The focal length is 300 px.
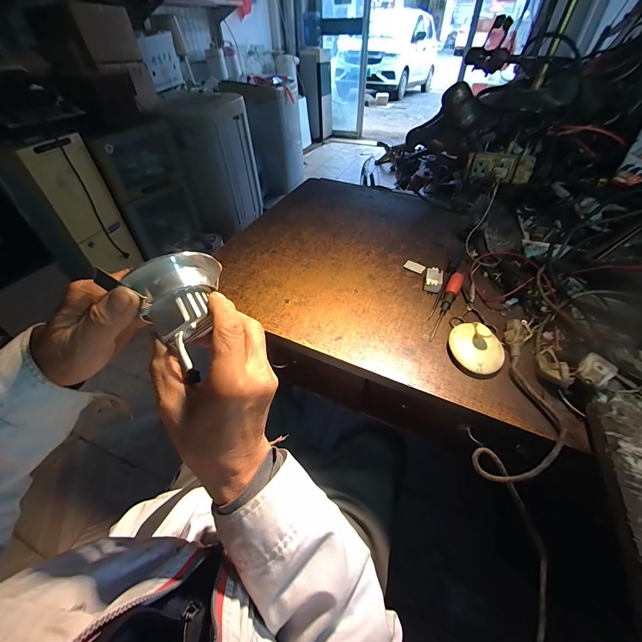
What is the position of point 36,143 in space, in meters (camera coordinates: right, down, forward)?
(-1.106, -0.691, 1.157)

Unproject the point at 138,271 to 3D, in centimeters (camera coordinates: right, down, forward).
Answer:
(-13.8, -3.7, 22.4)

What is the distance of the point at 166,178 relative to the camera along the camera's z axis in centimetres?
173.1

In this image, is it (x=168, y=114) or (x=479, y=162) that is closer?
(x=479, y=162)

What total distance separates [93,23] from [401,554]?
2.91m

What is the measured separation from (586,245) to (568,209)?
0.349ft

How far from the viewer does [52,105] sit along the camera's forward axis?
1228mm

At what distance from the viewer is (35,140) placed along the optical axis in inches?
45.35

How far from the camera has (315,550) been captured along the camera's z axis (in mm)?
251

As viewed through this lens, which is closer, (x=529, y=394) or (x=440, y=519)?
(x=529, y=394)

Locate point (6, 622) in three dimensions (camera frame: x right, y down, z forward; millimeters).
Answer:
(-212, 204, 200)

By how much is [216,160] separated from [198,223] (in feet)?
1.40

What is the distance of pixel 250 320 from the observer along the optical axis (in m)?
0.26

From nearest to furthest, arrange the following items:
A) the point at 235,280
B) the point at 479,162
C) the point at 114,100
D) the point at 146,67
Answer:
the point at 235,280
the point at 479,162
the point at 114,100
the point at 146,67

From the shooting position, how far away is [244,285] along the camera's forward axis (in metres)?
0.55

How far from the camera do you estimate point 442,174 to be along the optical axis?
2.29 metres

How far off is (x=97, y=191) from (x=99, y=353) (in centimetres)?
160.9

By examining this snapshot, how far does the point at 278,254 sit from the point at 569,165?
75.5cm

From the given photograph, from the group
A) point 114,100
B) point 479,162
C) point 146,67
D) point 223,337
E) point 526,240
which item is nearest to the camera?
point 223,337

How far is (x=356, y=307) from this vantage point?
522 mm

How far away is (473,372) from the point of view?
42.8 centimetres

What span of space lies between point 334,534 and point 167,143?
2056mm

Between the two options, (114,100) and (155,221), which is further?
(155,221)
